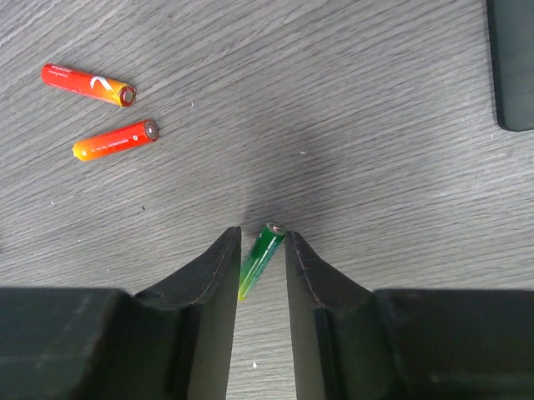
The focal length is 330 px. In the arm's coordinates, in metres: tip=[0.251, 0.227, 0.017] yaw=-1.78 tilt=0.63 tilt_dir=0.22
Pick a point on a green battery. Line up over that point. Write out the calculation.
Green battery: at (271, 235)
Going straight down, the gripper lands at: (262, 239)
Offset right in the picture ≈ 0.005 m
Offset up in the picture ≈ 0.003 m
Picture right, in the arm's axes = (cos(yaw), sin(yaw)) = (cos(-1.78), sin(-1.78)) = (-0.208, -0.978)
Picture up, in the arm's axes = (-sin(yaw), cos(yaw)) = (0.978, -0.208)
Move = offset right · picture right + offset up · picture up = 0.005 · (-0.208, -0.978) + 0.003 · (0.978, -0.208) = (0.002, -0.006) m
Target = tip + move = (0.251, 0.227) + (0.002, -0.006) = (0.253, 0.221) m
Distance to move = √(0.002² + (-0.006)²) = 0.006 m
Already lined up (within 0.02 m)? 0.006 < 0.02, so yes
